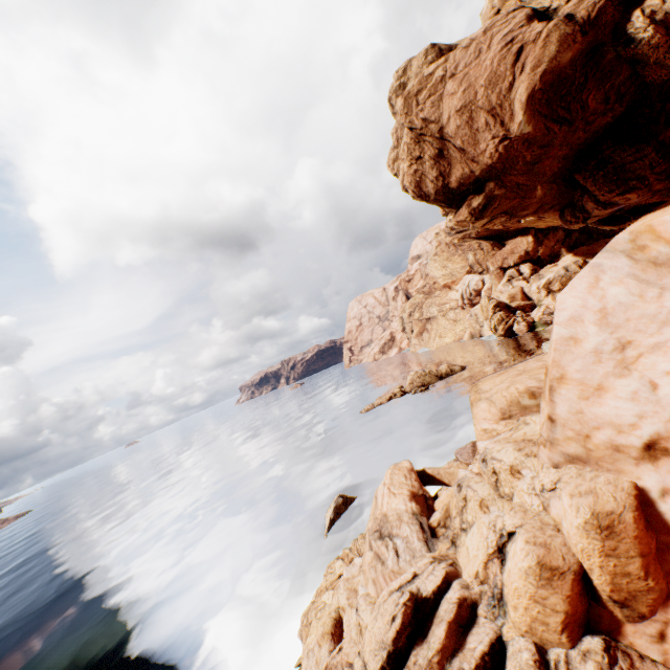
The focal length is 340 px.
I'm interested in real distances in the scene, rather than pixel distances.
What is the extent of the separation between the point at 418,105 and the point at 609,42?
14.8m

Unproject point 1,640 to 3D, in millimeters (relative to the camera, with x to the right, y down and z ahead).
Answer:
(-26905, 24624, 27031)

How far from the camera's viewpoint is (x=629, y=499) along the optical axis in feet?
18.9

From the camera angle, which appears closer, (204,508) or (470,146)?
(470,146)

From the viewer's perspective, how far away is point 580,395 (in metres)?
6.39

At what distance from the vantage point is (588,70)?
24797 mm

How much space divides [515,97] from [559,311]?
28.1 meters

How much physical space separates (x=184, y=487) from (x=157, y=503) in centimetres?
408

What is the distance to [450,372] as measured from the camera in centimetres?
5016

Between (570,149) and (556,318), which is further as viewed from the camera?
(570,149)

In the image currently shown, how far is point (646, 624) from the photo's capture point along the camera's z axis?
18.9 feet

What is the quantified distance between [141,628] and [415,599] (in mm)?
22133

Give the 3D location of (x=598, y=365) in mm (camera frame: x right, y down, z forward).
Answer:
(4854, 569, 6176)

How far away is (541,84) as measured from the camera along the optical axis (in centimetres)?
2480

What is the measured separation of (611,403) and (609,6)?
31519mm

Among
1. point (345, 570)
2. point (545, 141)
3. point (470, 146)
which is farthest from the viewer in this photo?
point (470, 146)

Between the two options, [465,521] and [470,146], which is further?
[470,146]

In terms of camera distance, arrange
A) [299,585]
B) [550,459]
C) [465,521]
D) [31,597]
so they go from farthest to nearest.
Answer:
1. [31,597]
2. [299,585]
3. [465,521]
4. [550,459]

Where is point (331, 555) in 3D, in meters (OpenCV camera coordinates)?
(-0.21, 12.86, 19.55)

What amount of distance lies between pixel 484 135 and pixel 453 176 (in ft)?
16.3

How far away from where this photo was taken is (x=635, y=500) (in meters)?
5.73

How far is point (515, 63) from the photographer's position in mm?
25719

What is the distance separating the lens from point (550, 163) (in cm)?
3078
